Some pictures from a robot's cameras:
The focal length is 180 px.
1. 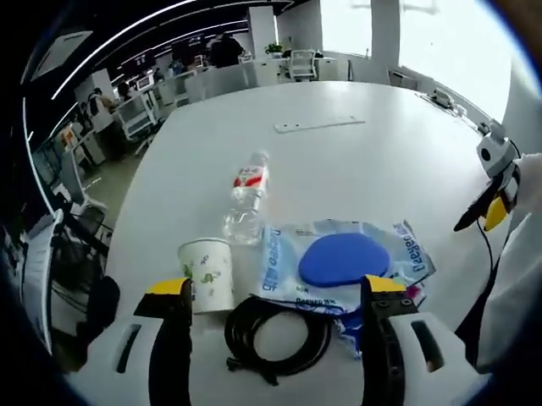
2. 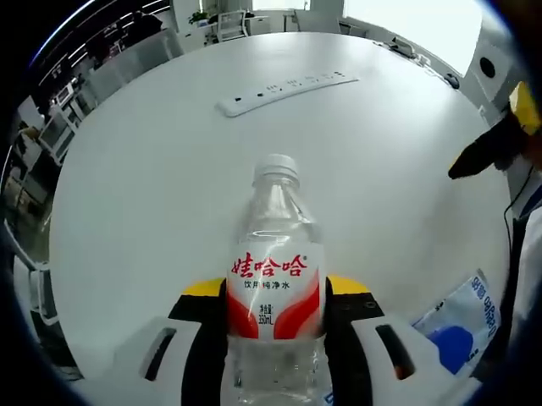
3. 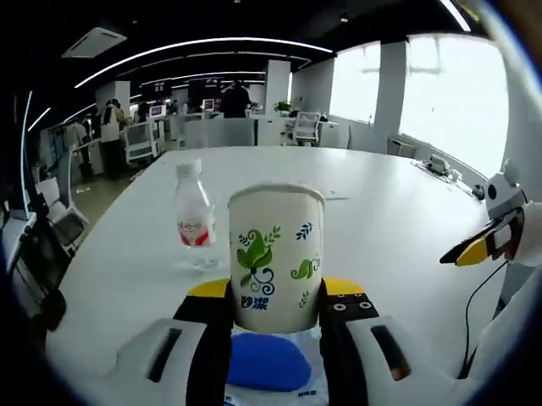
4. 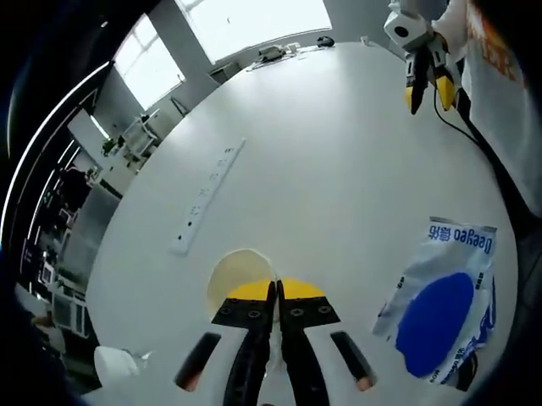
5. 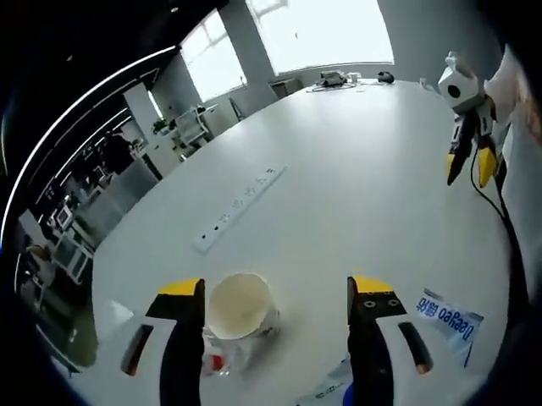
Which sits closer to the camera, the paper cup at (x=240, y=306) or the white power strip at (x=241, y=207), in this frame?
paper cup
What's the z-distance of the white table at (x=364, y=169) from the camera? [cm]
35.0
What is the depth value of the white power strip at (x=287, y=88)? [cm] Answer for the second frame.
24.5
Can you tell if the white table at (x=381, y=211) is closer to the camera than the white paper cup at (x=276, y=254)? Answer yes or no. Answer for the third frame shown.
no
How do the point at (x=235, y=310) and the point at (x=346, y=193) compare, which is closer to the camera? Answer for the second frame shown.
point at (x=235, y=310)
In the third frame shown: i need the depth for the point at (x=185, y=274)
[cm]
24.8
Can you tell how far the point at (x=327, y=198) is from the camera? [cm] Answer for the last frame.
32.5
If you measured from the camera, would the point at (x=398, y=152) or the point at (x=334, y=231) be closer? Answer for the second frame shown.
point at (x=334, y=231)
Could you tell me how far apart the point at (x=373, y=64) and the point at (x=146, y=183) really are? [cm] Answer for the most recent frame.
245.3
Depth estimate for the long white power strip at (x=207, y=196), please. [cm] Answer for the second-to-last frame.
33.2
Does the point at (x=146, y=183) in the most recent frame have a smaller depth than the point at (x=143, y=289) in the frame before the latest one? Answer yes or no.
no
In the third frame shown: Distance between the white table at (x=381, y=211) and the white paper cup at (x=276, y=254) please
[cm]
47.5
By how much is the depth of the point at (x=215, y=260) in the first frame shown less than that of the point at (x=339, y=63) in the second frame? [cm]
15.7
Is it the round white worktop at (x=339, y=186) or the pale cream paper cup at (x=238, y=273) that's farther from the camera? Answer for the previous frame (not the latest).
round white worktop
